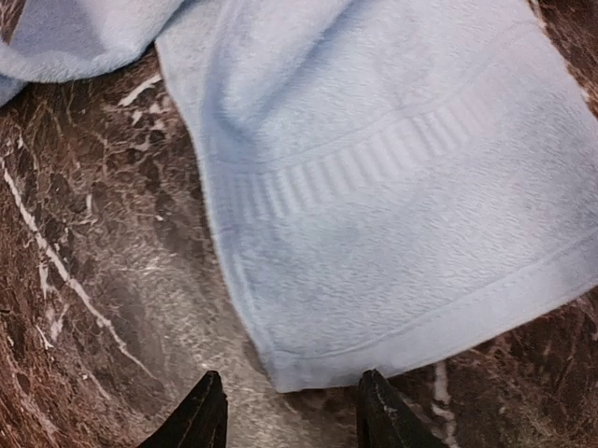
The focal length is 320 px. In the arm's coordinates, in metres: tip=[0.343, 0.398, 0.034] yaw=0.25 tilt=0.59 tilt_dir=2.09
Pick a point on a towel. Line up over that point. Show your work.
Towel: at (395, 149)
Where the gripper would land: (294, 380)
Offset right in the image ~ 0.035 m
Offset up in the image ~ 0.078 m
Image right, in the arm's axes = (cos(yaw), sin(yaw)) = (cos(0.25), sin(0.25)) = (0.969, 0.247)
Image up, in the arm's axes = (-sin(yaw), cos(yaw)) = (-0.247, 0.969)
Move = offset right * image right + offset up * image up = 0.035 * (0.969, 0.247) + 0.078 * (-0.247, 0.969) = (0.015, 0.084) m
Target = tip + move = (0.343, 0.398) + (0.015, 0.084) = (0.358, 0.482) m
Distance to move = sqrt(0.015**2 + 0.084**2) = 0.085 m
Lined up to begin with (within 0.02 m)? 0.085 >= 0.02, so no
